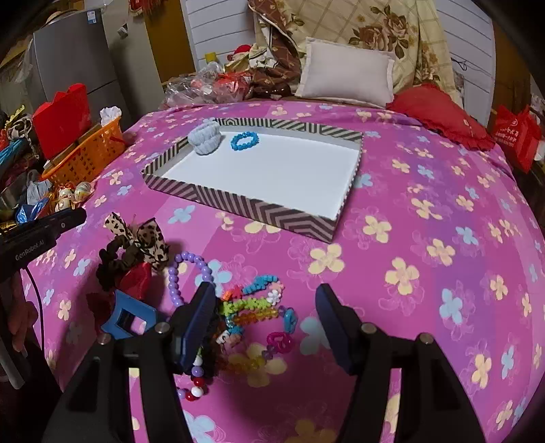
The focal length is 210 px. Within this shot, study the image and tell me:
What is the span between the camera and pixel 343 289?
178mm

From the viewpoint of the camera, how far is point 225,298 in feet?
0.576

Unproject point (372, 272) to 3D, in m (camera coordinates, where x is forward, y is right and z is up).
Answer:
(0.183, 0.108, -0.038)

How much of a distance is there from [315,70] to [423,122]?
1.691 feet

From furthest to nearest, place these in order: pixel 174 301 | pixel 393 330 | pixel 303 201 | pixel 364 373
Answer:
1. pixel 303 201
2. pixel 174 301
3. pixel 393 330
4. pixel 364 373

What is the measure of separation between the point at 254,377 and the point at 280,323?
0.173 ft

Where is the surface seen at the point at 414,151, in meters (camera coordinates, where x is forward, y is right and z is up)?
(0.325, 0.316, 0.171)

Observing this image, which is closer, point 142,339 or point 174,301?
point 142,339

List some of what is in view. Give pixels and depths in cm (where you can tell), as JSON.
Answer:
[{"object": "bright blue bead bracelet", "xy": [244, 141]}, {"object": "pink flowered bedspread", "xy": [425, 211], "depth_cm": 22.1}, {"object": "white floor", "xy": [267, 171], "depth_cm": 31.1}, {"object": "lilac round-bead bracelet", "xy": [186, 276]}, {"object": "pale blue knitted scrunchie", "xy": [205, 138], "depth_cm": 35.9}]

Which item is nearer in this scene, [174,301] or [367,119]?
[174,301]

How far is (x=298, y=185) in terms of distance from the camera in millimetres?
280

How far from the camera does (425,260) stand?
177mm

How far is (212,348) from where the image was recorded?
15.1 cm

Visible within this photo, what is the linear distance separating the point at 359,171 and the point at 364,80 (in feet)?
2.104

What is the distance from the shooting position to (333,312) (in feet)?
0.285

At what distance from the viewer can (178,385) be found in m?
0.134

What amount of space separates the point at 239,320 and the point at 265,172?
22.1 centimetres

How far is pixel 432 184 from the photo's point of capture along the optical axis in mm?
254
